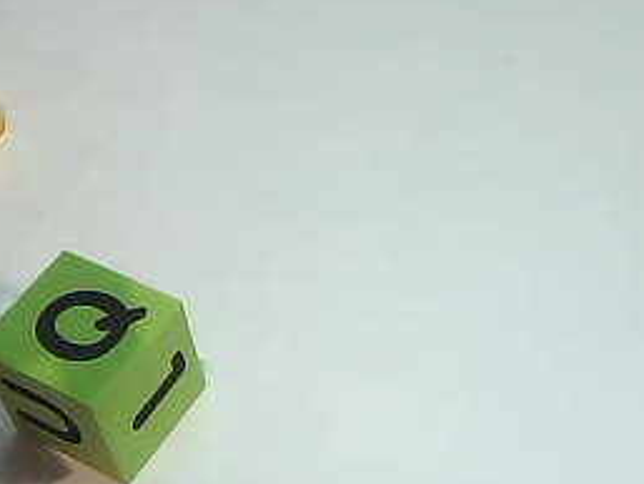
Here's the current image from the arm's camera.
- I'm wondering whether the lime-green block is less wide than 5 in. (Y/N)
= Y
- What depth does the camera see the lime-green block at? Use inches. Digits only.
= 14.6
